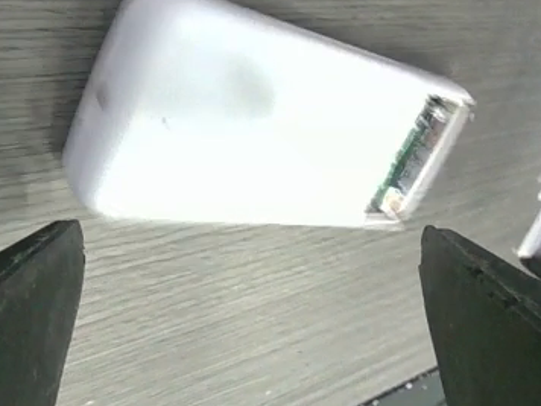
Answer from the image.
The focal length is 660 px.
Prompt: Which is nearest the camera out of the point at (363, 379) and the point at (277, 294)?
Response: The point at (277, 294)

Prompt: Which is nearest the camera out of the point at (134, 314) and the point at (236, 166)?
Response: The point at (236, 166)

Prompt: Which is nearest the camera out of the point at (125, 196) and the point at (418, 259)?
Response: The point at (125, 196)

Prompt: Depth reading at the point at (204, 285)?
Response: 8.4 inches

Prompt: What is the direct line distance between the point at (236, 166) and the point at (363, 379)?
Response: 8.1 inches

